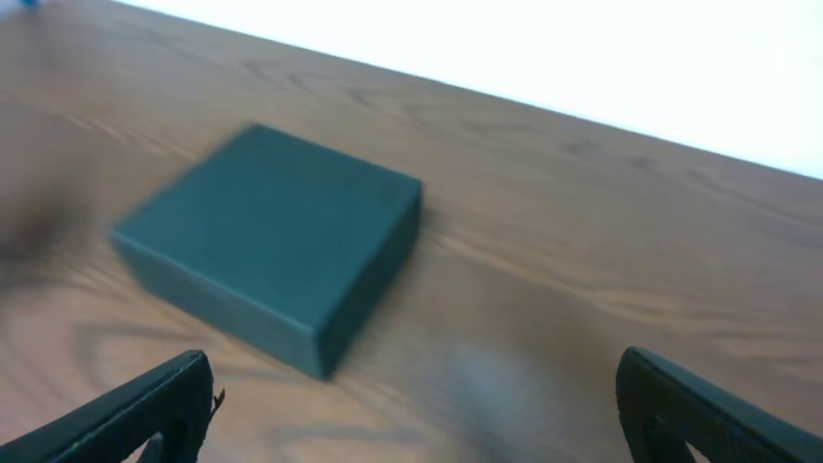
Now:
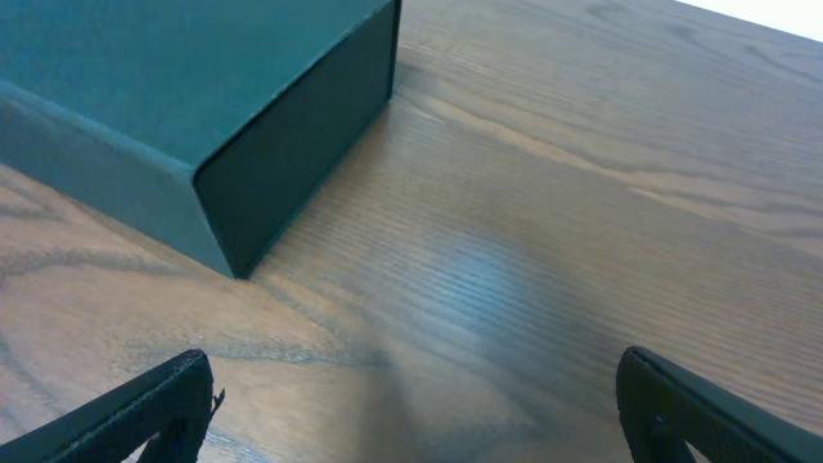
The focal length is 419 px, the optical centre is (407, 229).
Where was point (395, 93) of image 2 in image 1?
[420, 234]
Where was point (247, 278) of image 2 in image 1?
[329, 381]
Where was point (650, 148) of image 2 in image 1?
[608, 269]
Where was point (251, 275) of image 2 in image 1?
[331, 379]
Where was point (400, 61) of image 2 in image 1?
[423, 208]
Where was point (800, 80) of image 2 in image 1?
[733, 200]
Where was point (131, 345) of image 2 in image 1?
[262, 428]
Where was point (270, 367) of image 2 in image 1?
[348, 442]
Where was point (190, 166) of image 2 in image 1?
[313, 328]
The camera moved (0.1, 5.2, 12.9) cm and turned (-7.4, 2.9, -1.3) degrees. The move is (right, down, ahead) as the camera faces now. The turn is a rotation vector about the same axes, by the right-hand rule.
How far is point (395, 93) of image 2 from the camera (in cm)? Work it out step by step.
Same point in image 1: (420, 234)
Lens distortion: small
Corrected for the turn = (420, 234) rotated by (7.4, -2.9, 1.3) degrees = (399, 180)
Disparity in y = 180 - 93 = 87 px
Pixels from centre = 180 - 229 = -49 px
Depth = (focal length * move down - pixels from centre * move ahead) / disparity = (419 * 5.2 - (-49) * 12.9) / 87 = (2178.8 - (-632.1)) / 87 = 2810.9 / 87 = 32.3 cm
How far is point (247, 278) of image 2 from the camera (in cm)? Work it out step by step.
Same point in image 1: (329, 381)
Lens distortion: small
Corrected for the turn = (329, 381) rotated by (7.4, -2.9, 1.3) degrees = (307, 321)
Disparity in x = 307 - 247 = 60 px
Pixels from centre = 307 - 407 = -100 px
Depth = (focal length * move right - pixels from centre * move ahead) / disparity = (419 * 0.1 - (-100) * 12.9) / 60 = (41.9 - (-1290)) / 60 = 1331.9 / 60 = 22.2 cm
